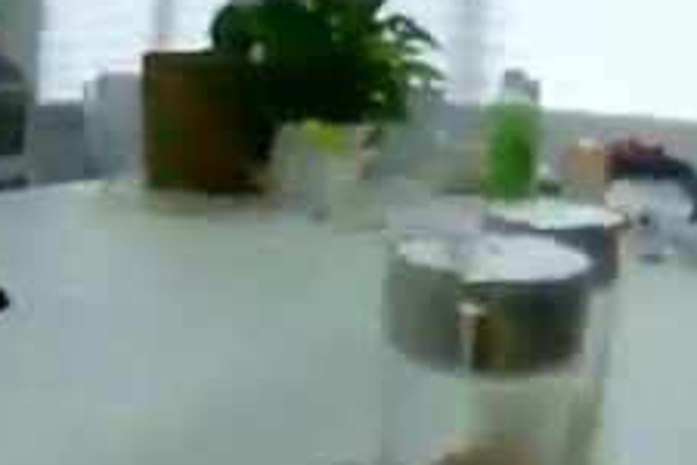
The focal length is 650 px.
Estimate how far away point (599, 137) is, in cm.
237.7
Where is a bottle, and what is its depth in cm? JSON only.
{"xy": [518, 106], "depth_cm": 80.8}
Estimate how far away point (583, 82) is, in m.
2.373
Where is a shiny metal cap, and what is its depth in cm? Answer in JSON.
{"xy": [490, 305], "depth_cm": 15.1}
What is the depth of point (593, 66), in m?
2.348
